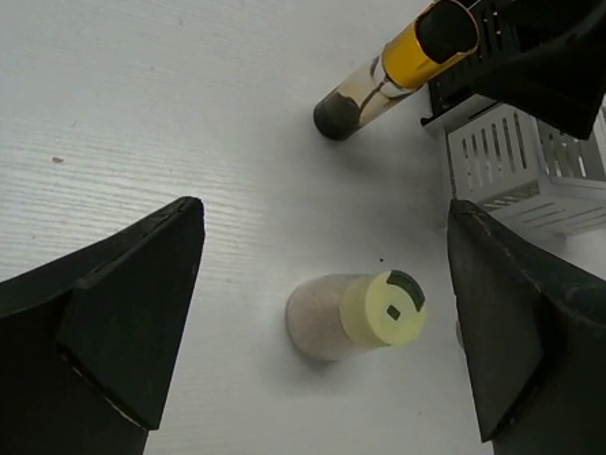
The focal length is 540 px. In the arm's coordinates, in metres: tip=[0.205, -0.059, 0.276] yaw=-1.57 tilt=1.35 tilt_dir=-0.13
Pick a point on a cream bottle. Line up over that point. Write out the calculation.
Cream bottle: pixel (360, 312)
Where the gripper would land: (134, 315)
Error right in the picture ≈ 0.115 m
Error up in the picture ≈ 0.000 m
Picture right, in the arm's axes = (cos(yaw), sin(yaw)) = (cos(-1.57), sin(-1.57)) = (0.001, -1.000)
Picture up, in the arm's axes = (-sin(yaw), cos(yaw)) = (1.000, 0.001)
Move = error right × picture right + error up × picture up = 0.115 × (0.001, -1.000) + 0.000 × (1.000, 0.001) = (0.000, -0.115) m
Target = tip + move = (0.205, -0.059) + (0.000, -0.115) = (0.205, -0.174) m
Distance to move = √(0.000² + (-0.115)²) = 0.115 m
Already lined up (within 0.02 m)? 0.115 ≥ 0.02, so no
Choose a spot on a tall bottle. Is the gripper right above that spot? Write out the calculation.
Tall bottle: pixel (394, 75)
Where the gripper would land: (134, 315)
Error right in the picture ≈ 0.131 m
Error up in the picture ≈ 0.164 m
Picture right, in the arm's axes = (cos(yaw), sin(yaw)) = (cos(-1.57), sin(-1.57)) = (0.001, -1.000)
Picture up, in the arm's axes = (-sin(yaw), cos(yaw)) = (1.000, 0.001)
Move = error right × picture right + error up × picture up = 0.131 × (0.001, -1.000) + 0.164 × (1.000, 0.001) = (0.164, -0.131) m
Target = tip + move = (0.205, -0.059) + (0.164, -0.131) = (0.369, -0.190) m
Distance to move = √(0.164² + (-0.131)²) = 0.210 m
Lined up (within 0.02 m)? 0.210 ≥ 0.02, so no
